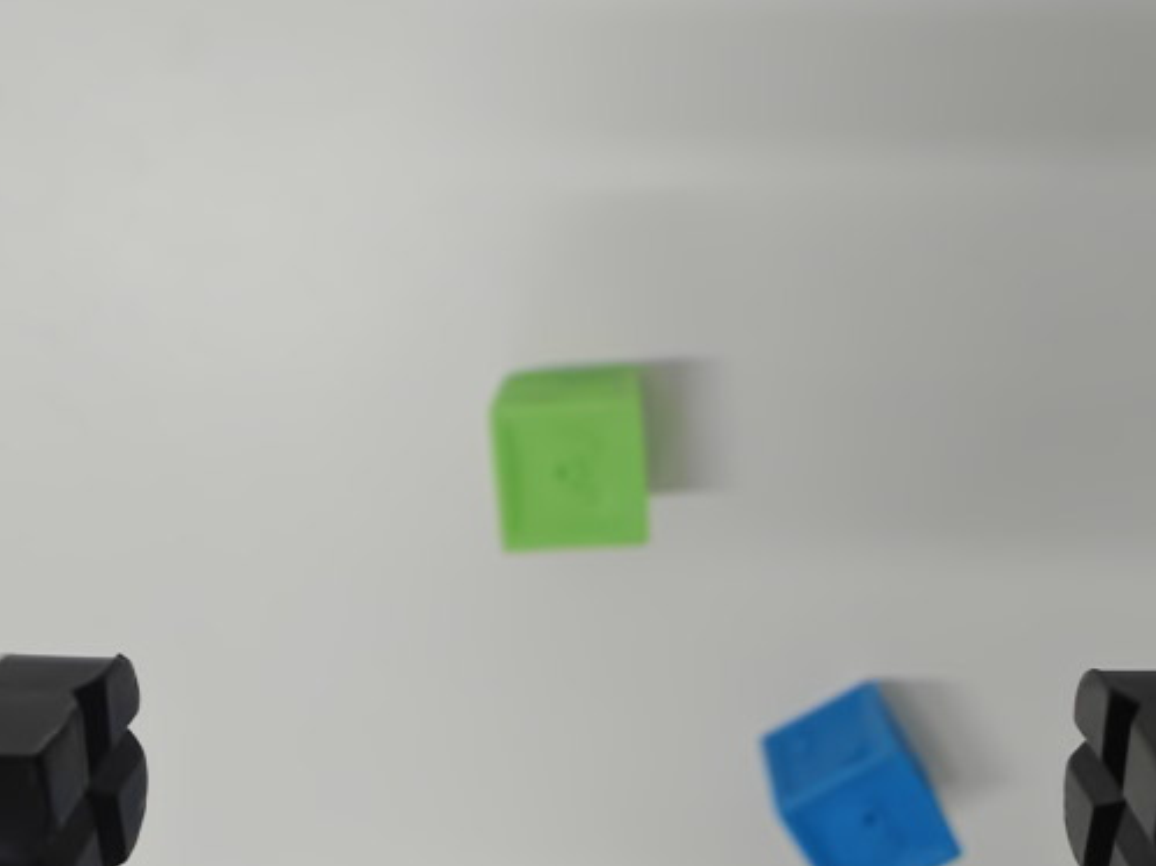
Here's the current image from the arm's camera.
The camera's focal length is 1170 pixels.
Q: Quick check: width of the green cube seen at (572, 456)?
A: Maybe 5.5 centimetres.
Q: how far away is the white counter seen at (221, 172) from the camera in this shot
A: I'd estimate 44.6 centimetres.
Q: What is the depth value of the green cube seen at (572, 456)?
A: Roughly 42.1 centimetres from the viewpoint.
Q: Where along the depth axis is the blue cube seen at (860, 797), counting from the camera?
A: 44.7 centimetres.
